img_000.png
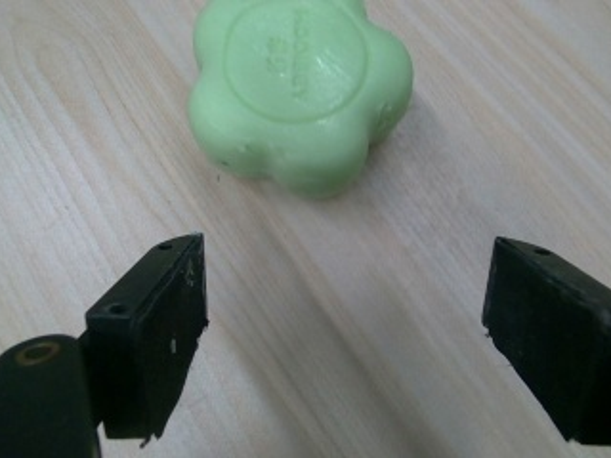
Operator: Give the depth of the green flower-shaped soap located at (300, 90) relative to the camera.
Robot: 10.7 cm
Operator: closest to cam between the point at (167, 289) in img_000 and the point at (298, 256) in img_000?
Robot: the point at (167, 289) in img_000
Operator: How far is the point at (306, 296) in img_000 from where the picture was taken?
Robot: 13.5 cm
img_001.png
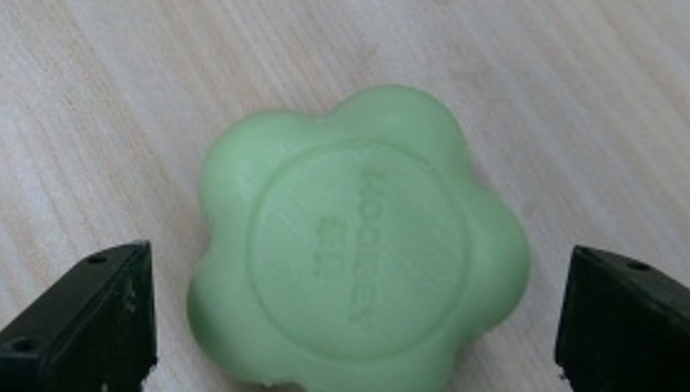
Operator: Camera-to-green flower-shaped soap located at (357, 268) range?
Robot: 9.3 cm
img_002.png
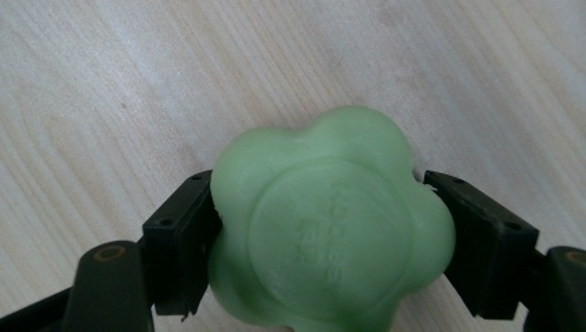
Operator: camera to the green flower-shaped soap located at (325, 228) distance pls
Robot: 6.4 cm
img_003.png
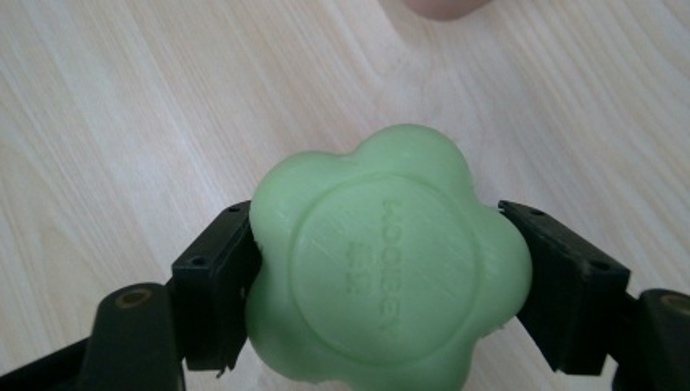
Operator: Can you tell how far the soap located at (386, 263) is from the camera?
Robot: 6.8 cm
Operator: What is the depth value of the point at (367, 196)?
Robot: 6.8 cm
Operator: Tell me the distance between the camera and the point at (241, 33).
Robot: 15.6 cm
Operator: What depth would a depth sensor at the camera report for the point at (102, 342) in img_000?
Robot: 6.4 cm
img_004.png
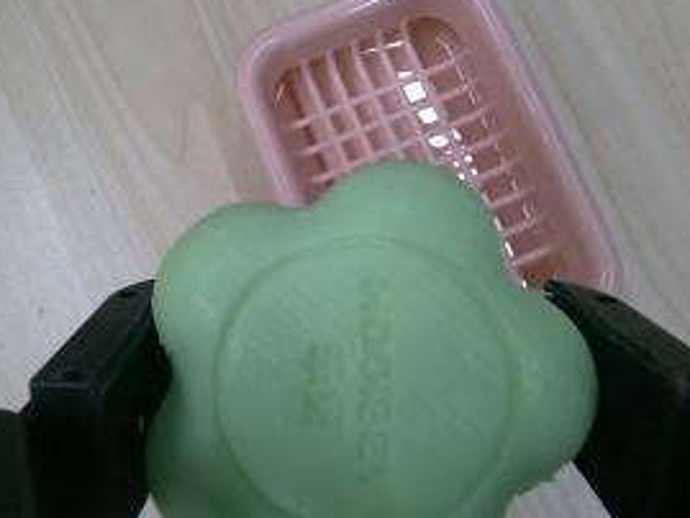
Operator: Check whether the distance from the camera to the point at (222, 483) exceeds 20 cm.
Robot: nope
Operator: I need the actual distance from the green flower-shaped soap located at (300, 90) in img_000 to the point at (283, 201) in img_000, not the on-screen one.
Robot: 4.2 cm
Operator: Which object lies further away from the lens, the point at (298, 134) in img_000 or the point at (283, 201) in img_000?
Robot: the point at (283, 201) in img_000
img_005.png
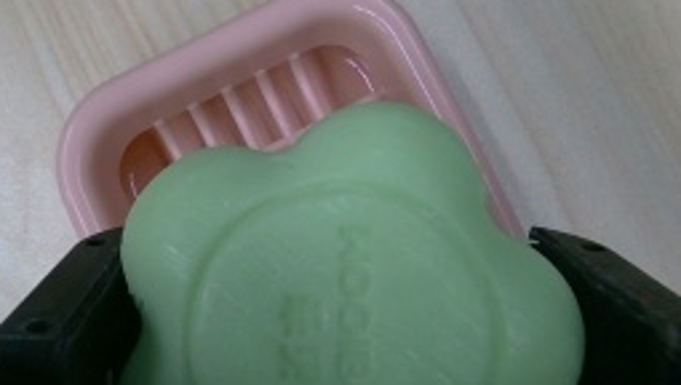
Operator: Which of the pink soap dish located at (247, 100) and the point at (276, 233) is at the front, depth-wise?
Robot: the point at (276, 233)
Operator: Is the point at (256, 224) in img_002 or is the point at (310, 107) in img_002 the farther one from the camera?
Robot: the point at (310, 107) in img_002
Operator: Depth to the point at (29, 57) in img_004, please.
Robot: 19.8 cm
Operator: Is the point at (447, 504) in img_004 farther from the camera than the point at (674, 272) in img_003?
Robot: nope
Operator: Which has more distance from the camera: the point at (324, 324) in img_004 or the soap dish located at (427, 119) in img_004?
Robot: the soap dish located at (427, 119) in img_004
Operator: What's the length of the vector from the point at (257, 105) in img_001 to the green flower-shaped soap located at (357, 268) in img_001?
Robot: 5.5 cm
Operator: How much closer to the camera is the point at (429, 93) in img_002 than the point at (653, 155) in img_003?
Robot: 4.6 cm
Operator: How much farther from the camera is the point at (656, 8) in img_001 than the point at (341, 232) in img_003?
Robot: 7.4 cm
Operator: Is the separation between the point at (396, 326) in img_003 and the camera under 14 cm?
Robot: yep
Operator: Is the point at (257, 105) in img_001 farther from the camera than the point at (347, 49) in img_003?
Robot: nope
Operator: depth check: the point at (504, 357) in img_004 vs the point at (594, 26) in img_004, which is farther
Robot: the point at (594, 26) in img_004
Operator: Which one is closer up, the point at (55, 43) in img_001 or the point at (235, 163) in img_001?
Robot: the point at (235, 163) in img_001
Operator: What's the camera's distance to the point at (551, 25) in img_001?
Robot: 13.9 cm
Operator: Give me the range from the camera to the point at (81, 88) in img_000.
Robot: 14.4 cm
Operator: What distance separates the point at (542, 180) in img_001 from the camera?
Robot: 13.5 cm
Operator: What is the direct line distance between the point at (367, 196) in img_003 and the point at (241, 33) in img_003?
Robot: 12.4 cm
